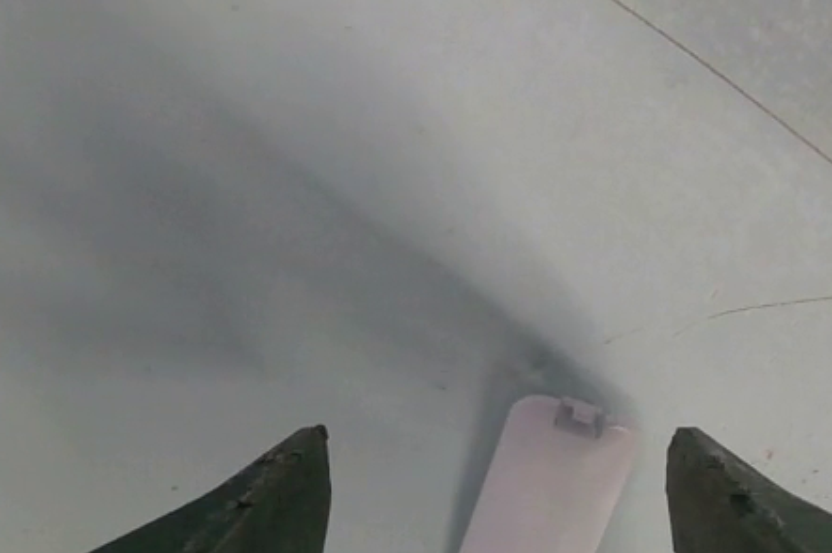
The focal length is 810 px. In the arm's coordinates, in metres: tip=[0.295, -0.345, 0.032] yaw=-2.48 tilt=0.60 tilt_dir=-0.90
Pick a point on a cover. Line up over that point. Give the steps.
Cover: pixel (539, 521)
Spot straight below the gripper: (501, 412)
Offset right in the picture ≈ 0.008 m
Offset up in the picture ≈ -0.025 m
Picture right, in the arm's axes = (cos(yaw), sin(yaw)) = (cos(-2.48), sin(-2.48)) = (-0.789, -0.614)
Picture up, in the arm's axes = (-sin(yaw), cos(yaw)) = (0.614, -0.789)
Move = offset right × picture right + offset up × picture up = 0.008 × (-0.789, -0.614) + (-0.025) × (0.614, -0.789) = (-0.022, 0.015) m
Goal = tip + move = (0.295, -0.345) + (-0.022, 0.015) = (0.273, -0.330) m
Length of the move = √((-0.022)² + 0.015²) = 0.027 m
Already lined up (within 0.02 m)? 0.027 ≥ 0.02, so no
